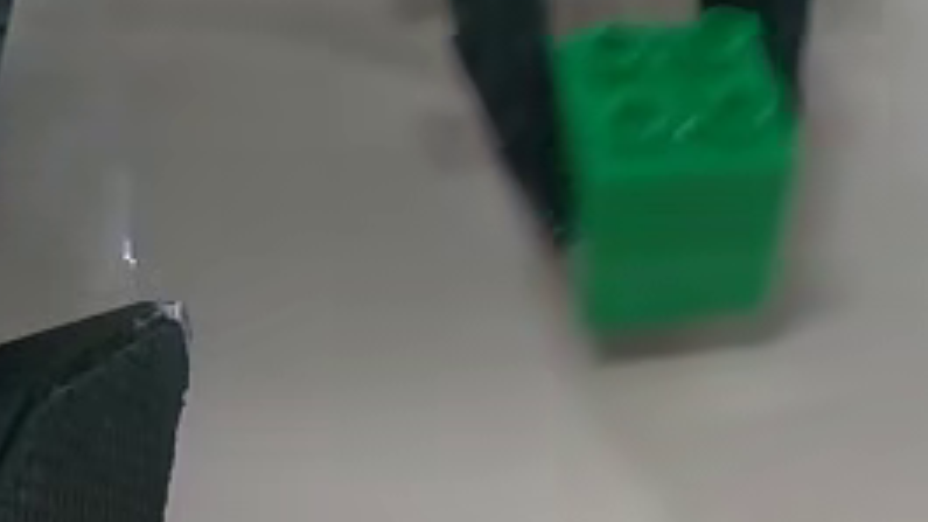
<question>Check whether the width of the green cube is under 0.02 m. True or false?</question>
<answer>False.</answer>
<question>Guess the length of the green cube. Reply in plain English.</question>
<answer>It's about 0.048 m long.</answer>
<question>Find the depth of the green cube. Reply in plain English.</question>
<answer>The camera is 0.198 m from the green cube.</answer>
